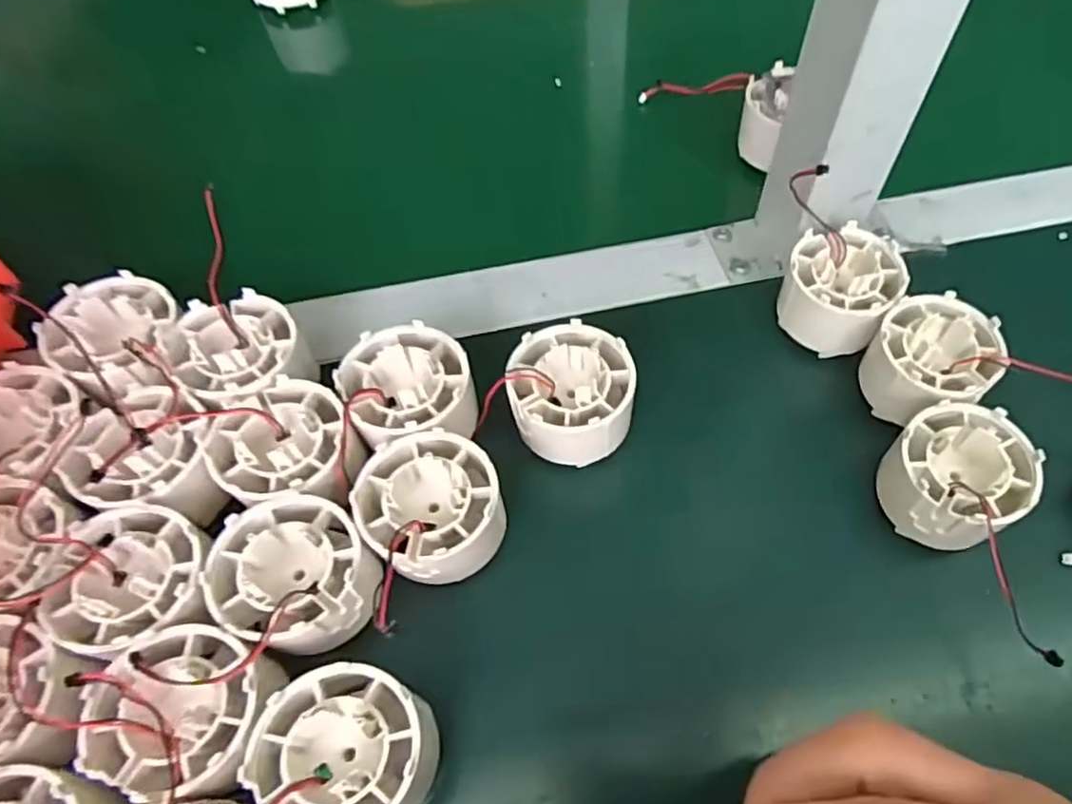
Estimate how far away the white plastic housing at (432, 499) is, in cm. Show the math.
Opposite edges: (351, 506), (505, 507)
True span: about 5.9 cm
Span in the image = sqrt((505 - 351)^2 + (507 - 506)^2) = 154 px
Focal length: about 660 px
Distance = focal length * true span / span in the image = 660 * 5.9 / 154 = 25.3 cm
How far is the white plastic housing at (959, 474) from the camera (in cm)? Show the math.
Opposite edges: (875, 476), (1043, 476)
True span: about 6.8 cm
Span in the image = 1043 - 875 = 168 px
Distance = focal length * true span / span in the image = 660 * 6.8 / 168 = 26.7 cm
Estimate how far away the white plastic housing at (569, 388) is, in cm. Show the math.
Opposite edges: (577, 319), (577, 468)
True span: about 6.4 cm
Span in the image = 468 - 319 = 149 px
Distance = focal length * true span / span in the image = 660 * 6.4 / 149 = 28.3 cm
